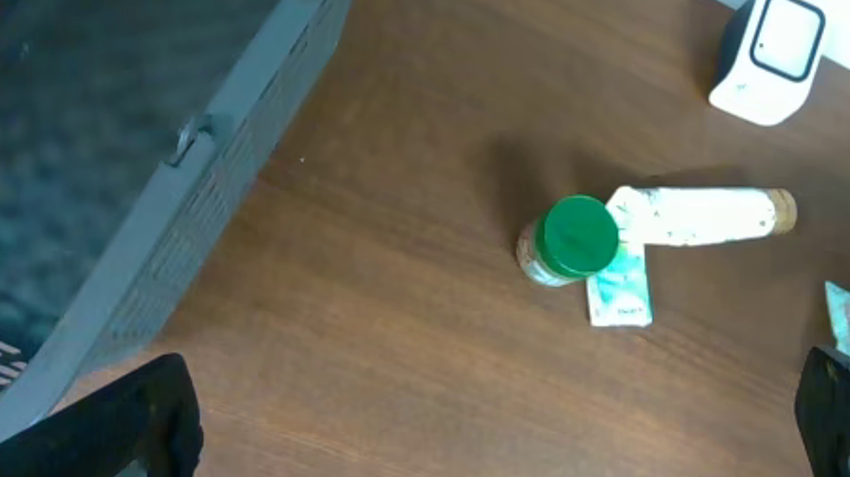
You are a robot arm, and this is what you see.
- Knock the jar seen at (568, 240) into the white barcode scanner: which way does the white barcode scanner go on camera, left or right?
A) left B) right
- B
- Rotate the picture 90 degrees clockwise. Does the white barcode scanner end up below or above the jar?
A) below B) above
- A
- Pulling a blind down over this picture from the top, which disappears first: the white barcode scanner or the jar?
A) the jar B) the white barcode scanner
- B
